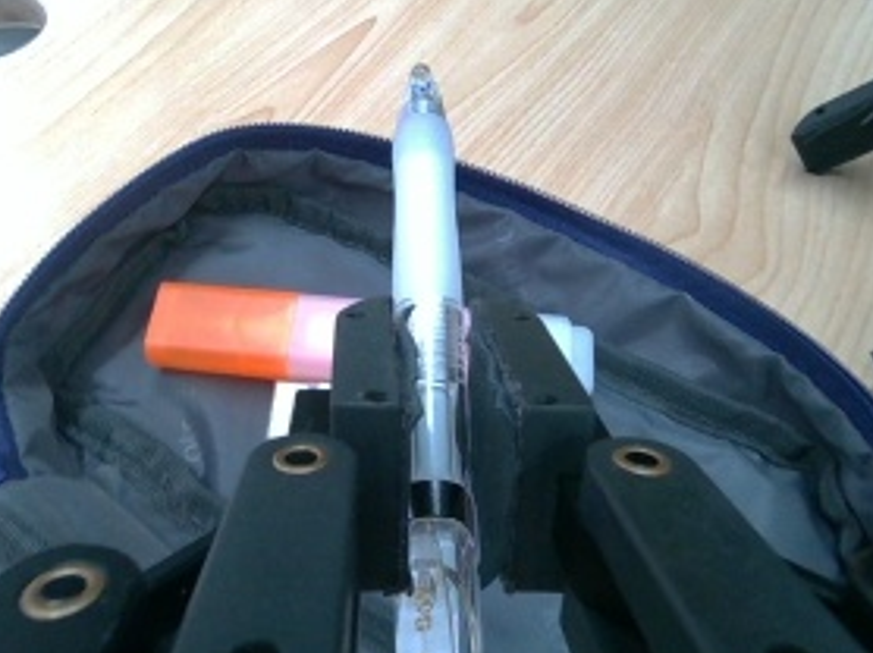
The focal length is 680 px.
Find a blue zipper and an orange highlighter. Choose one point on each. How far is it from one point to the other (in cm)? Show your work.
Blue zipper: pixel (485, 186), depth ≈ 20.0 cm
Orange highlighter: pixel (240, 331), depth ≈ 18.1 cm
Gap across the image ≈ 8.1 cm
Depth gap = 20.0 - 18.1 = 1.9 cm
Distance = √(gap across the image² + depth gap²) = √(8.1² + 1.9²) = 8.3 cm
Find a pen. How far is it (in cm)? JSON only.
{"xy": [438, 626], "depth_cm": 8.9}
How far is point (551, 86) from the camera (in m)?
0.277
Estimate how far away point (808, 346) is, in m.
0.166
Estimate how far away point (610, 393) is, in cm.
18.9
